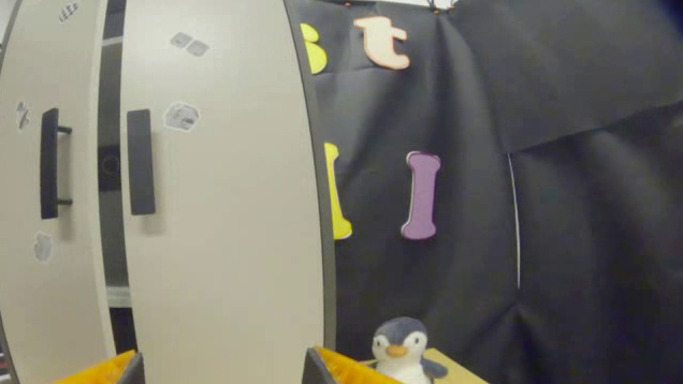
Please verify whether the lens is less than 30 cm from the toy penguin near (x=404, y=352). nope
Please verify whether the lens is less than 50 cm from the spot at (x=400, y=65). nope
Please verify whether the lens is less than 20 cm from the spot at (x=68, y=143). nope
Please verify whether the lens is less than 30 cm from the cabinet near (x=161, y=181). nope
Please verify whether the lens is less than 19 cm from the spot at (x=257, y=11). nope
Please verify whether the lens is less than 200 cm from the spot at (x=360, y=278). yep
